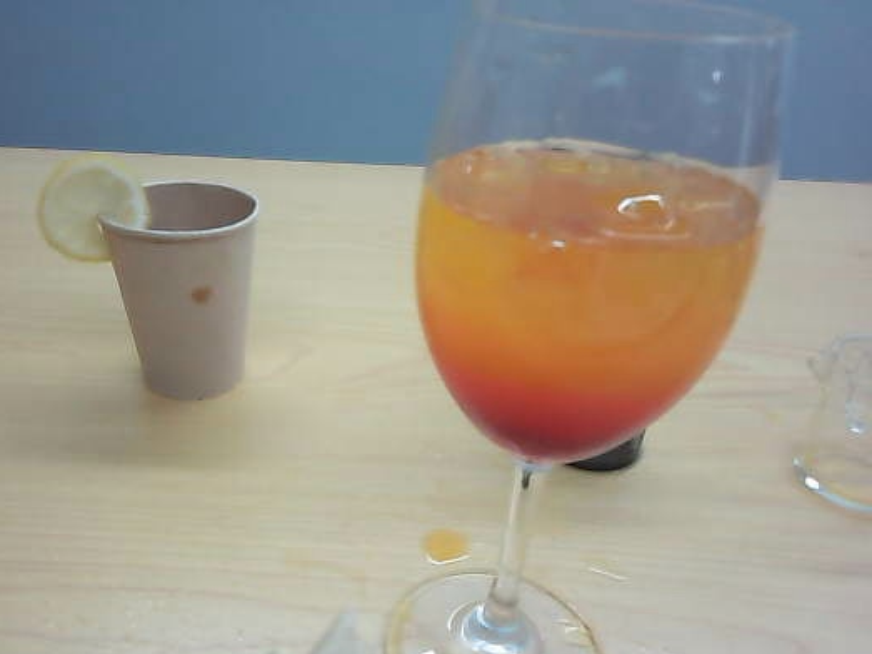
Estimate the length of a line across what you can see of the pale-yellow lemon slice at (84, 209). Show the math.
Real span ≈ 4.5 cm
Endpoints: (50, 246), (120, 172)
Span in the image = √((120 − 50)² + (246 − 172)²) = 102 px
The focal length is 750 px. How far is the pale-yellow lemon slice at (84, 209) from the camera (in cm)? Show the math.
Distance from the camera = focal length × real span ÷ span in the image = 750 × 4.5 ÷ 102 = 33.1 cm
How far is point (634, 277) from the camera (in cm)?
14.9
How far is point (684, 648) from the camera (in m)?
0.269
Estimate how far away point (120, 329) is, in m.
0.449
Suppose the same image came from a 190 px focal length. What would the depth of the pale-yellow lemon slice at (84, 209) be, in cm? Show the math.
Distance from the camera = focal length × real span ÷ span in the image = 190 × 4.5 ÷ 102 = 8.4 cm
